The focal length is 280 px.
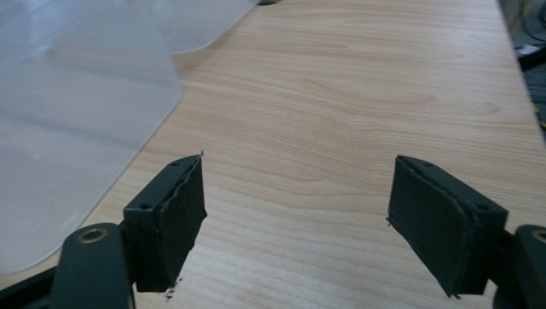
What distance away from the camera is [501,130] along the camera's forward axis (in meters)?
0.18

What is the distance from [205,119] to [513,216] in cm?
19.7

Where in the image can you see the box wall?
(77, 110)

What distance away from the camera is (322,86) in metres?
0.22

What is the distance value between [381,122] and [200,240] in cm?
14.0

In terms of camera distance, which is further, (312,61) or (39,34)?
(312,61)

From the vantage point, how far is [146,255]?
6.9 centimetres

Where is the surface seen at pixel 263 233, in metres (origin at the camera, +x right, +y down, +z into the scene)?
(-0.005, 0.042, 0.151)

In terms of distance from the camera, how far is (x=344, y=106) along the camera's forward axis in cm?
20.7

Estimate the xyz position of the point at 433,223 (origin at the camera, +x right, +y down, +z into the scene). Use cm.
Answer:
(4.5, 1.9, 7.7)

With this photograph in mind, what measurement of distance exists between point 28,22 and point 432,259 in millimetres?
180

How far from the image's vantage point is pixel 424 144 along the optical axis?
178 mm

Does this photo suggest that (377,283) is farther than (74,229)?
No

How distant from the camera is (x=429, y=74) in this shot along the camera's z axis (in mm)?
222

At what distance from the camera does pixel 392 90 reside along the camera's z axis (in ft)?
0.70

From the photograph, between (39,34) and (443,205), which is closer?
(443,205)

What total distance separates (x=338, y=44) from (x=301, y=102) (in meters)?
0.09

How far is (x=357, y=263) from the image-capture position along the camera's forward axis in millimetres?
137
